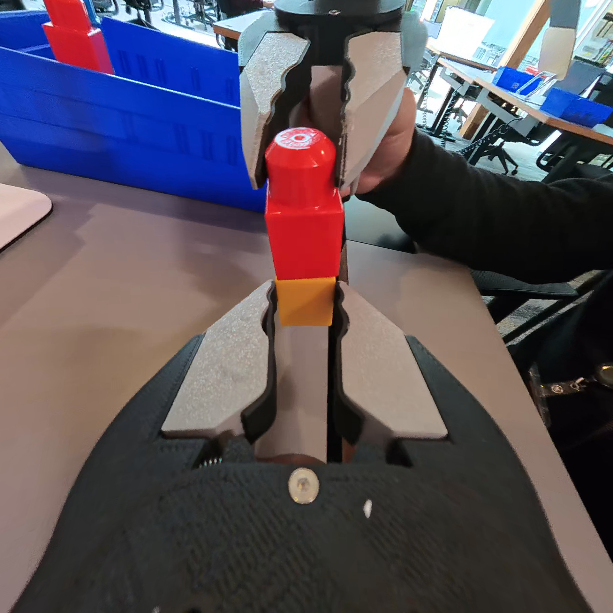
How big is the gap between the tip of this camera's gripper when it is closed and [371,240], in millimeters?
195

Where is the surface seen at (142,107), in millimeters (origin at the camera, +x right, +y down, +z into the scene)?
(-140, -171, 220)

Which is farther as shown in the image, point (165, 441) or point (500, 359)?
point (500, 359)

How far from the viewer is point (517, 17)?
3.591m

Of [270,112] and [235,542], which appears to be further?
[270,112]

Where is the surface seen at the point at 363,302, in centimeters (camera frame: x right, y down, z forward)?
(2.5, -0.2, 11.1)

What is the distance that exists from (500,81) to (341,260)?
2.861 meters

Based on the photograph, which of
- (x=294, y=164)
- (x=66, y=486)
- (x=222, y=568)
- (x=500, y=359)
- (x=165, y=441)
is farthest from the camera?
(x=500, y=359)

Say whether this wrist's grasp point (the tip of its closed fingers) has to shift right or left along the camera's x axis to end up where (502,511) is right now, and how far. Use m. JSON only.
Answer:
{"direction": "right", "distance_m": 0.038}

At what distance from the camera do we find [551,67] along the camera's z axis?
1.671 meters

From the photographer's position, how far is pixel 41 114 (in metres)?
0.230

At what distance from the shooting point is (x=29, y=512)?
121 mm

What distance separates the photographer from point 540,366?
343mm

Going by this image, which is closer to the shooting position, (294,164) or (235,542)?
(235,542)

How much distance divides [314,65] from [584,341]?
40.8cm

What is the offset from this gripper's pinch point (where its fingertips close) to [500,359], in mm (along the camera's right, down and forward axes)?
(180, 64, 86)

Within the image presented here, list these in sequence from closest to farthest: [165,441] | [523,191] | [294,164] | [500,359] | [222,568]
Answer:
[222,568] → [165,441] → [294,164] → [500,359] → [523,191]

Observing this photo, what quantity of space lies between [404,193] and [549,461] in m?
0.255

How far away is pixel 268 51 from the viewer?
124mm

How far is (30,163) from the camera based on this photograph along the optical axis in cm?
27.0

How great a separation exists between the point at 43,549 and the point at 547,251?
18.71 inches

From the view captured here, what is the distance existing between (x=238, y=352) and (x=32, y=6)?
4.887 metres

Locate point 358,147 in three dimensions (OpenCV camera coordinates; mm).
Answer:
(19, -59, 95)

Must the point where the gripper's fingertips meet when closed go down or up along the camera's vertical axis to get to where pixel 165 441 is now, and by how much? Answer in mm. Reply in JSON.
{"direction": "down", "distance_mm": 47}

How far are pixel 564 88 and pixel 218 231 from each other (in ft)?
10.655

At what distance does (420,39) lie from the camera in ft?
0.406

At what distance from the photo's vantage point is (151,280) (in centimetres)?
21.5
